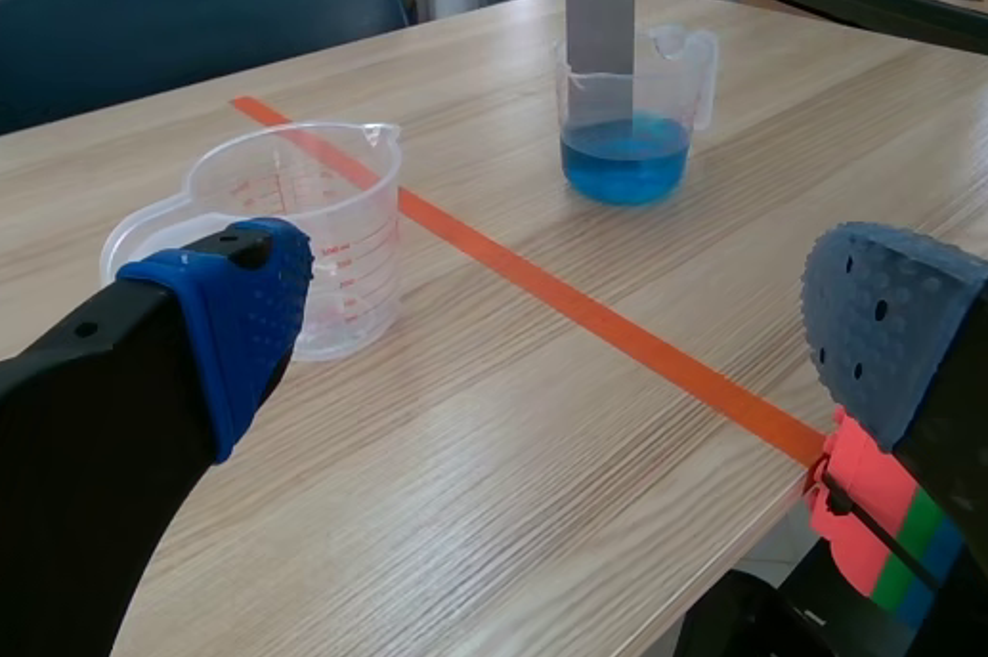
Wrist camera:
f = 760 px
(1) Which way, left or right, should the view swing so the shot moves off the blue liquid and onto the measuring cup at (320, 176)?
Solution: left
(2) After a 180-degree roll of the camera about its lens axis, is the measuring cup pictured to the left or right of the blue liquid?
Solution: right
